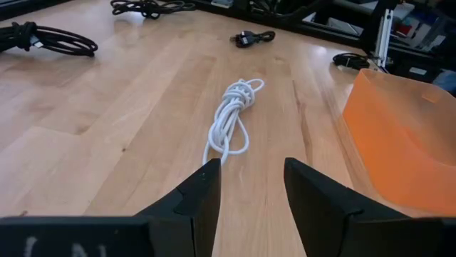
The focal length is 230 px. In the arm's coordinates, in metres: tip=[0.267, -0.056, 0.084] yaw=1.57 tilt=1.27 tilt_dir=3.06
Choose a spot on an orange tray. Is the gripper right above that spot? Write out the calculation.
Orange tray: pixel (418, 153)
Spot straight below the gripper: below the image
Gap right in the image ≈ 0.164 m
Gap up in the image ≈ 0.070 m
Image right, in the arm's axes = (cos(yaw), sin(yaw)) = (cos(1.57), sin(1.57)) = (0.001, 1.000)
Image up, in the arm's axes = (-sin(yaw), cos(yaw)) = (-1.000, 0.001)
Move = gap right × image right + gap up × image up = 0.164 × (0.001, 1.000) + 0.070 × (-1.000, 0.001) = (-0.070, 0.164) m
Goal = tip + move = (0.267, -0.056) + (-0.070, 0.164) = (0.197, 0.108) m
Length of the move = √((-0.070)² + 0.164²) = 0.178 m
Lined up (within 0.02 m)? 0.178 ≥ 0.02, so no
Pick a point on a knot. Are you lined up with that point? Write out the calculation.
Knot: pixel (24, 31)
Spot straight below the gripper: below the image
Gap right in the image ≈ -0.261 m
Gap up in the image ≈ 0.229 m
Image right, in the arm's axes = (cos(yaw), sin(yaw)) = (cos(1.57), sin(1.57)) = (0.001, 1.000)
Image up, in the arm's axes = (-sin(yaw), cos(yaw)) = (-1.000, 0.001)
Move = gap right × image right + gap up × image up = -0.261 × (0.001, 1.000) + 0.229 × (-1.000, 0.001) = (-0.229, -0.261) m
Goal = tip + move = (0.267, -0.056) + (-0.229, -0.261) = (0.038, -0.317) m
Length of the move = √((-0.229)² + (-0.261)²) = 0.347 m
Lined up (within 0.02 m)? 0.347 ≥ 0.02, so no
